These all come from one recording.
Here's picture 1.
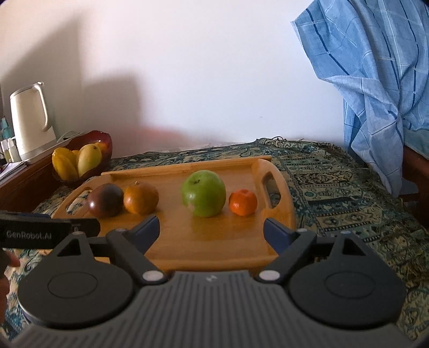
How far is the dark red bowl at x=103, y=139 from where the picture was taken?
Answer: approximately 56 cm
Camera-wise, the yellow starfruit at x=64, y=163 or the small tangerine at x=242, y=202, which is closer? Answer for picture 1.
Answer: the small tangerine
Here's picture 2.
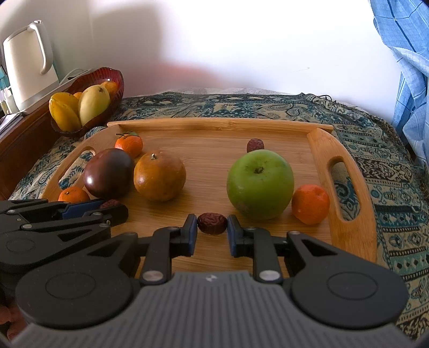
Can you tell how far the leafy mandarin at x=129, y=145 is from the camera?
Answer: approximately 25 cm
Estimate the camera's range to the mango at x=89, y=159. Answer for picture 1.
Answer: approximately 46 cm
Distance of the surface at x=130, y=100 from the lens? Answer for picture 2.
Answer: approximately 51 cm
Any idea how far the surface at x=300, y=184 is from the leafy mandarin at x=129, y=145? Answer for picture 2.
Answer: approximately 22 cm
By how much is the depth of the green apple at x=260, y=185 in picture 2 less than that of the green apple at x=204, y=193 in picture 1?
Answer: 9 cm
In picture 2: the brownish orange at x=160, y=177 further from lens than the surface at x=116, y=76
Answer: no
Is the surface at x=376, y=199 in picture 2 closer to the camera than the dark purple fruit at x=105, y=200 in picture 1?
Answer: yes
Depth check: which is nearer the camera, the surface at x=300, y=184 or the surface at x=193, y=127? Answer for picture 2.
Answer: the surface at x=300, y=184
